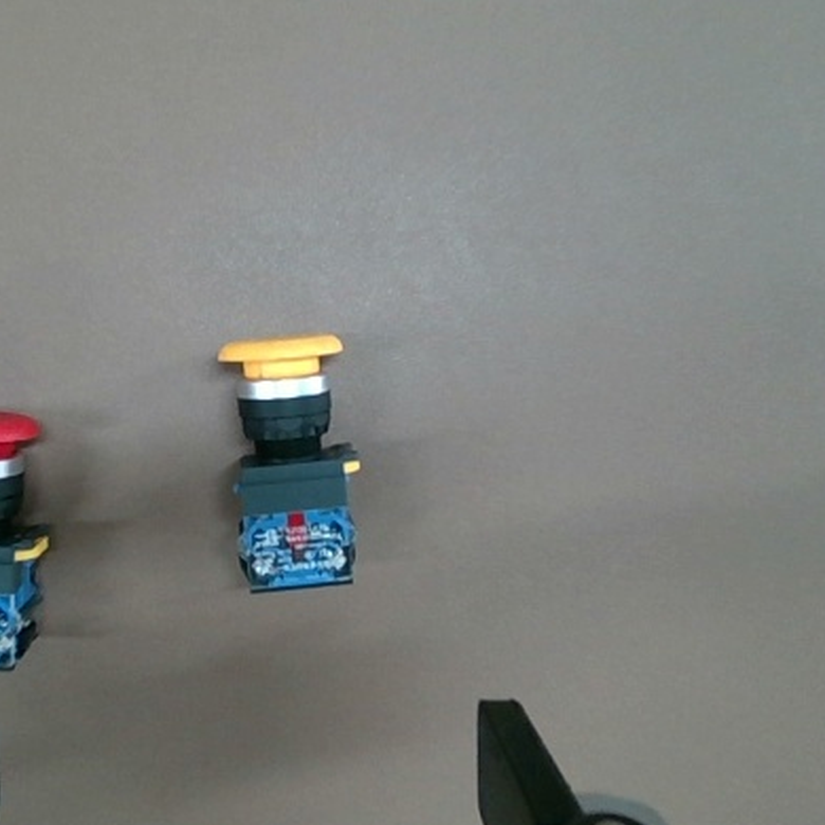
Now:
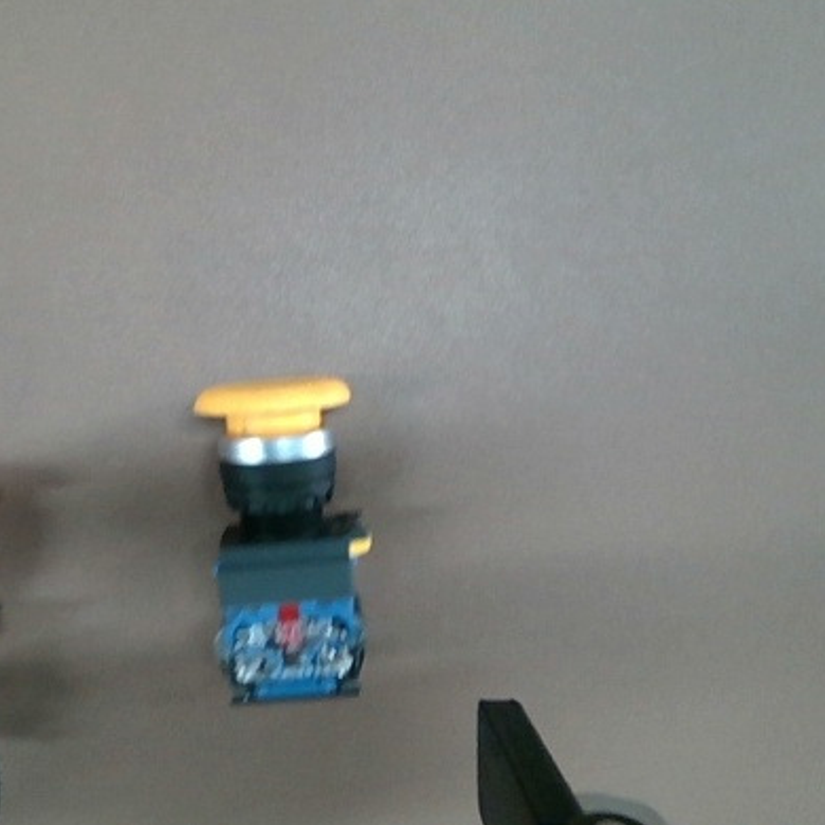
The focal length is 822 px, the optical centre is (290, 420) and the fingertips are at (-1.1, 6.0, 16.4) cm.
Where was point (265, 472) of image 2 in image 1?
[276, 406]
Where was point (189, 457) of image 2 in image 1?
[211, 401]
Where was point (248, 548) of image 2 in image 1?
[263, 469]
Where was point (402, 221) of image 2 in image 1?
[381, 208]
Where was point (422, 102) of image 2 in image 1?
[396, 112]
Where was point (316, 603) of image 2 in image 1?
[318, 512]
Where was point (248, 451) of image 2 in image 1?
[262, 390]
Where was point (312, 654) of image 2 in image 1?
[314, 552]
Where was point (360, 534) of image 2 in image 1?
[352, 457]
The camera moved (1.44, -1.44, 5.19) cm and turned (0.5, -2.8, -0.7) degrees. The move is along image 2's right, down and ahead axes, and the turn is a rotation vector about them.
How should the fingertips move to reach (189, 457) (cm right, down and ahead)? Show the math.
Same point in image 1: (211, 401)
Lens distortion: small
Without the rotation = (211, 401) rotated by (-0.5, 2.8, 0.7) degrees = (252, 408)
Shift in x = 252 - 189 = 63 px
Pixels from centre = 252 - 290 = -38 px
Depth = (focal length * move right - pixels from centre * move ahead) / shift = (822 * 1.44 - (-38) * 5.19) / 63 = (1183.68 - (-197.22)) / 63 = 1380.9 / 63 = 21.9 cm
Right of the camera = (x - centre x) * depth / focal length = (189 - 290) * 21.9 / 822 = -2.7 cm
Down from the camera = (y - centre y) * depth / focal length = (457 - 420) * 21.9 / 822 = 1.0 cm
From the fingertips = (right, down, depth) - fingertips = (-2.7, 1.0, 21.9) - (-1.1, 6.0, 16.4) = (-1.6, -5.0, 5.5) cm
Between the fingers? no
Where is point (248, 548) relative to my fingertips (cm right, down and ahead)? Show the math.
Same point in image 1: (263, 469)
Lens distortion: small
Without the rotation = (263, 469) rotated by (-0.5, 2.8, 0.7) degrees = (303, 476)
Shift in y = 476 - 548 = -72 px
Pixels from centre = 476 - 420 = 56 px
Depth = (focal length * move down - pixels from centre * move ahead) / shift = (822 * (-1.44) - 56 * 5.19) / (-72) = (-1183.68 - 290.64) / (-72) = -1474.32 / (-72) = 20.5 cm
Right of the camera = (x - centre x) * depth / focal length = (248 - 290) * 20.5 / 822 = -1.0 cm
Down from the camera = (y - centre y) * depth / focal length = (548 - 420) * 20.5 / 822 = 3.2 cm
From the fingertips = (right, down, depth) - fingertips = (-1.0, 3.2, 20.5) - (-1.1, 6.0, 16.4) = (0.1, -2.8, 4.1) cm
Between the fingers? no
